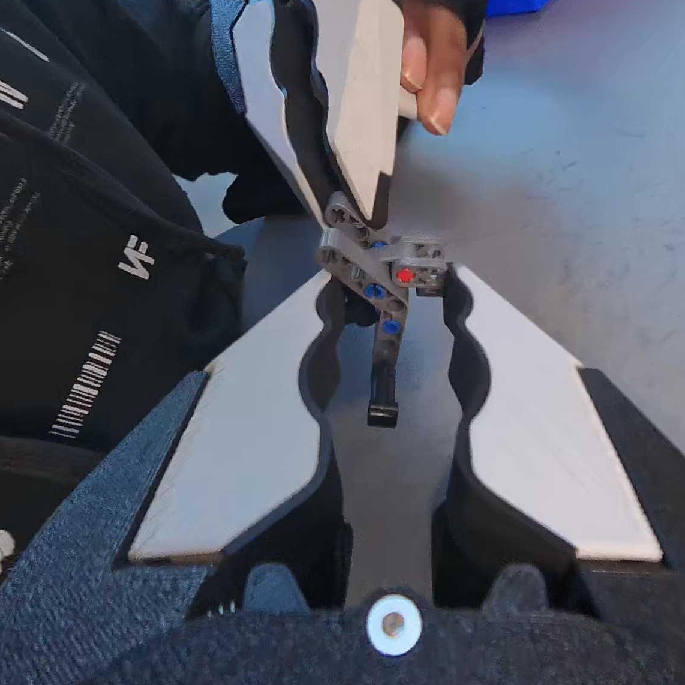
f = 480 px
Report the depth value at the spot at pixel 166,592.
Roughly 63 mm
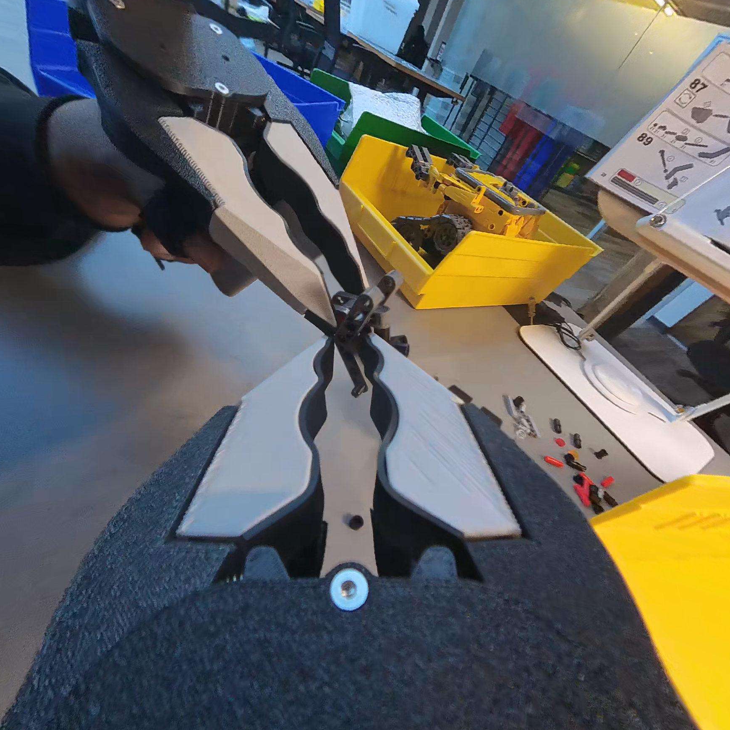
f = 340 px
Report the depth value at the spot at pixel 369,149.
Roughly 428 mm
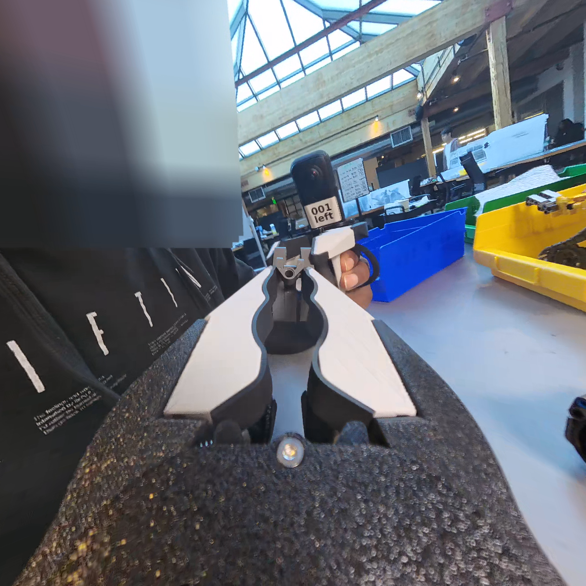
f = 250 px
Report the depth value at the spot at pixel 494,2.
Roughly 3546 mm
